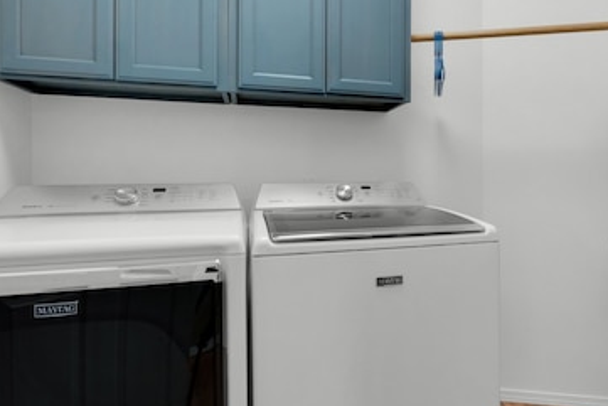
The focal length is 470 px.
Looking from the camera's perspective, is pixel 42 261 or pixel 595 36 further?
pixel 595 36

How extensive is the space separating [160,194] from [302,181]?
1.86 ft

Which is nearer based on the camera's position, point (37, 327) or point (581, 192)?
point (37, 327)

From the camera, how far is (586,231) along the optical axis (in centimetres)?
206

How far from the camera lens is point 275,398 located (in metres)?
1.28

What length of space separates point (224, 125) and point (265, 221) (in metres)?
0.68

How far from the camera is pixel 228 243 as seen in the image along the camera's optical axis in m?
1.24

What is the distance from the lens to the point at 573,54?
204 centimetres

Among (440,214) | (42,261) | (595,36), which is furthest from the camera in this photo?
(595,36)

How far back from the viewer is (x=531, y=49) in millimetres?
2112

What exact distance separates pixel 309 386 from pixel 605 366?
5.39 ft

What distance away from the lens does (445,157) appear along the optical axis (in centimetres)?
220

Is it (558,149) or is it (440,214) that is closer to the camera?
(440,214)

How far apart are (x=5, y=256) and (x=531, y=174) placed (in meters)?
2.00

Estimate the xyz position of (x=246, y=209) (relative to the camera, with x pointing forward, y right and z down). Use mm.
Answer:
(2088, -221, 26)

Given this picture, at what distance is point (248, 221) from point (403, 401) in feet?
2.69

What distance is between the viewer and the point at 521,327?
2.21 metres

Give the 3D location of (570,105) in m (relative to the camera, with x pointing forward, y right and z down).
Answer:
(2.06, 1.27, -0.47)

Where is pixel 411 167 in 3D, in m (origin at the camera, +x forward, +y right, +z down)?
(2.17, 0.51, -0.17)

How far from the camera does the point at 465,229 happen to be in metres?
1.33

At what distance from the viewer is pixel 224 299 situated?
1.25 m

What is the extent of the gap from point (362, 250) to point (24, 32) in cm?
128

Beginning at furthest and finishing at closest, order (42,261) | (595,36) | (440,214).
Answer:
(595,36), (440,214), (42,261)
